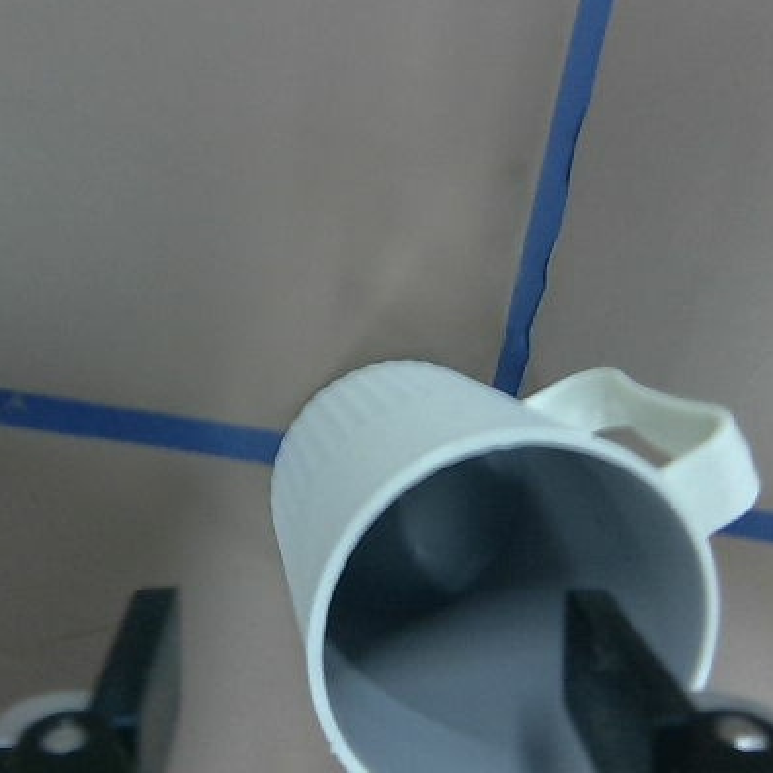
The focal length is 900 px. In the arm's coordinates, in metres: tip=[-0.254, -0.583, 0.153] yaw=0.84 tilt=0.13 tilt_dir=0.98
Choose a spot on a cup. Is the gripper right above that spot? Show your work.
Cup: at (442, 508)
Where the gripper would land: (323, 534)
Gap right in the picture ≈ 0.053 m
Gap up in the picture ≈ -0.023 m (measured in the arm's xy plane; from this camera angle, the point appears above the landing spot)
Picture right, in the arm's axes = (cos(yaw), sin(yaw)) = (cos(0.84), sin(0.84)) = (0.667, 0.745)
Picture up, in the arm's axes = (-sin(yaw), cos(yaw)) = (-0.745, 0.667)
Move = gap right * picture right + gap up * picture up = 0.053 * (0.667, 0.745) + (-0.023) * (-0.745, 0.667) = (0.052, 0.024) m
Target = tip + move = (-0.254, -0.583) + (0.052, 0.024) = (-0.202, -0.559) m
Length of the move = sqrt(0.052^2 + 0.024^2) = 0.057 m
Lined up (within 0.02 m)? 0.057 >= 0.02, so no
